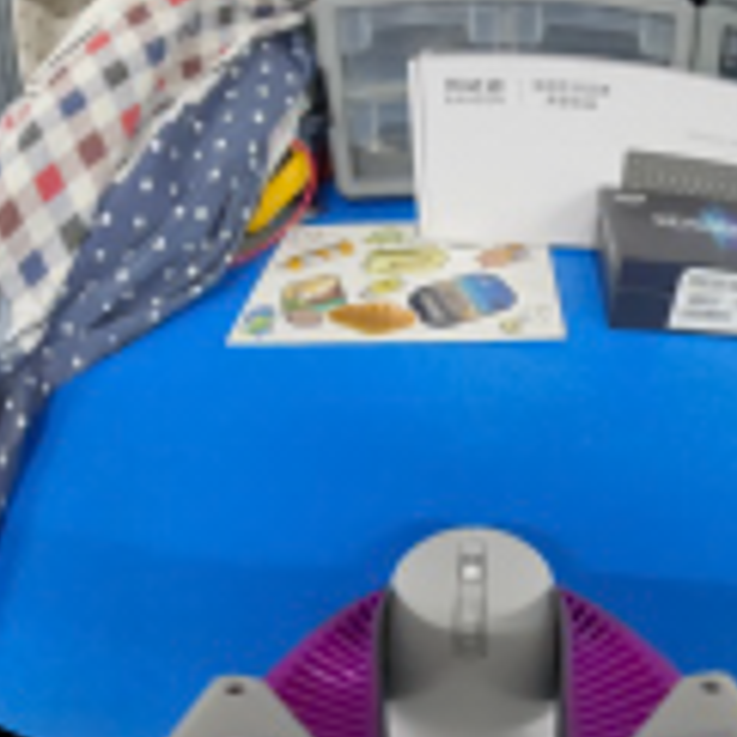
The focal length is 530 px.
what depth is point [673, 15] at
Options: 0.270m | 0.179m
0.270m
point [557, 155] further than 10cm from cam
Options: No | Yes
Yes
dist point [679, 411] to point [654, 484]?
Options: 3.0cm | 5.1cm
5.1cm
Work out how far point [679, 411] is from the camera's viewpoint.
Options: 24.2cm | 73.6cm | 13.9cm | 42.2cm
24.2cm
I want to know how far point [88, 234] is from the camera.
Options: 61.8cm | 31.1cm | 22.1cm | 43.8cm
31.1cm
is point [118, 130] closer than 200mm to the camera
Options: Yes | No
No
